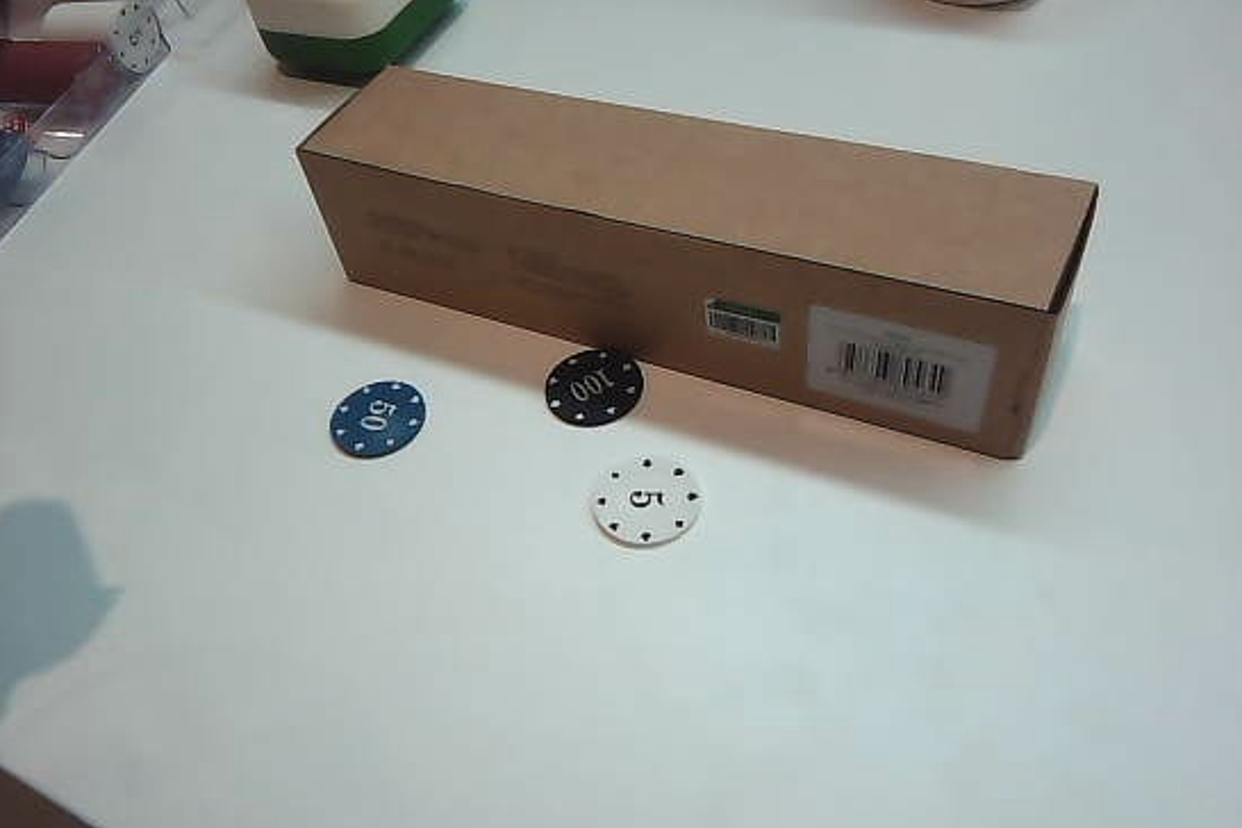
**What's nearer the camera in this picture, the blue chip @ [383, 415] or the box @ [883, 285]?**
box

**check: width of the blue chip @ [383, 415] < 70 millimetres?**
Yes

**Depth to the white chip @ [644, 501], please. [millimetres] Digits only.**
365

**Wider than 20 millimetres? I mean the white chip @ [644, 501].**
Yes

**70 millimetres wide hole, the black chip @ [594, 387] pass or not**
Yes

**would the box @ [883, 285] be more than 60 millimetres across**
Yes

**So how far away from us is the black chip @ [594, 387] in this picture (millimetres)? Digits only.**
402

